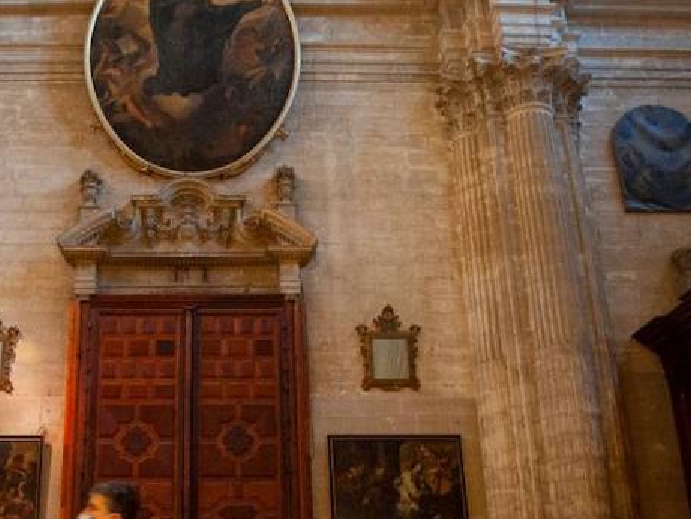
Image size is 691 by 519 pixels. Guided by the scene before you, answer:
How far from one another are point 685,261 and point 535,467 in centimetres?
383

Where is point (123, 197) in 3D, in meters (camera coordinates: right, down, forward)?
(-3.21, -0.87, 12.89)

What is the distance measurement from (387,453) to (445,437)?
0.80 meters

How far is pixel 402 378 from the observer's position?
12.0 metres

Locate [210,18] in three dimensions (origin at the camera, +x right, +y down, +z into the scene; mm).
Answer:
(-2051, -3518, 13769)

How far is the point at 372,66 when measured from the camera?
14336 mm

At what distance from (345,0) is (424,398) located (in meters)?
6.50

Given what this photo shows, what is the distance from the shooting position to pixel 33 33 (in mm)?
14013

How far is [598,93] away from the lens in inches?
565

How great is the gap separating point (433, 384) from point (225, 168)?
14.0 ft

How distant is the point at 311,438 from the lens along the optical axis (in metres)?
11.6

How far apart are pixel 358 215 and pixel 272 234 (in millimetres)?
1321

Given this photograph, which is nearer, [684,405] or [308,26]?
[684,405]

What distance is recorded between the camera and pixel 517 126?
41.9 ft

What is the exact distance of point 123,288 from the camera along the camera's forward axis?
12.3 metres

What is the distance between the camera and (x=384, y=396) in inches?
470

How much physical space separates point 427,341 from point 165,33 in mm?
5984

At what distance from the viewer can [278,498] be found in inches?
442

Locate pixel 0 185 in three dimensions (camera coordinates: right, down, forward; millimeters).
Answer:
(-4995, -1059, 12791)

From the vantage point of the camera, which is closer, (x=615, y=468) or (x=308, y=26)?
(x=615, y=468)
